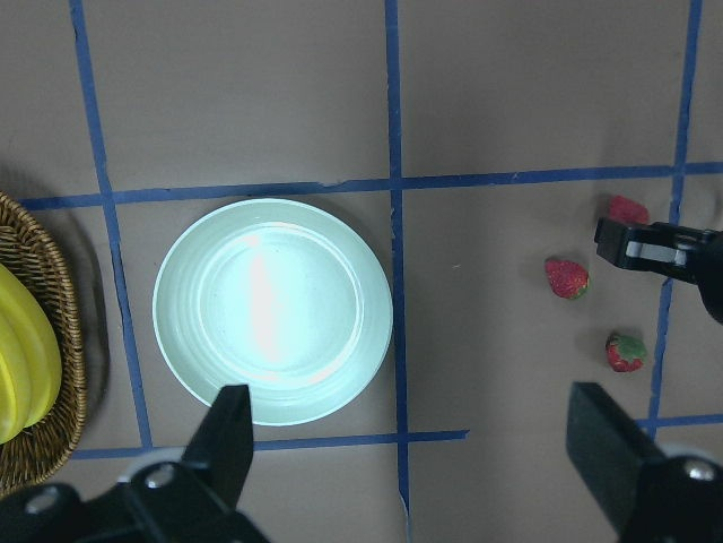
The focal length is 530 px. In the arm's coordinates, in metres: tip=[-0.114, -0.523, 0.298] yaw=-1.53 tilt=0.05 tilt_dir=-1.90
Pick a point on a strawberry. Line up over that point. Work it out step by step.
Strawberry: pixel (568, 277)
Spot straight below the gripper: (375, 237)
Gap right in the picture ~ 0.159 m
Gap up in the picture ~ -0.034 m
Picture right, in the arm's axes = (cos(yaw), sin(yaw)) = (cos(-1.53), sin(-1.53)) = (0.041, -0.999)
Picture up, in the arm's axes = (-sin(yaw), cos(yaw)) = (0.999, 0.041)
Move = gap right * picture right + gap up * picture up = 0.159 * (0.041, -0.999) + (-0.034) * (0.999, 0.041) = (-0.027, -0.160) m
Target = tip + move = (-0.114, -0.523) + (-0.027, -0.160) = (-0.141, -0.683) m
Distance to move = sqrt((-0.027)**2 + (-0.160)**2) = 0.162 m
Lined up before the move (within 0.02 m)? 0.162 >= 0.02, so no
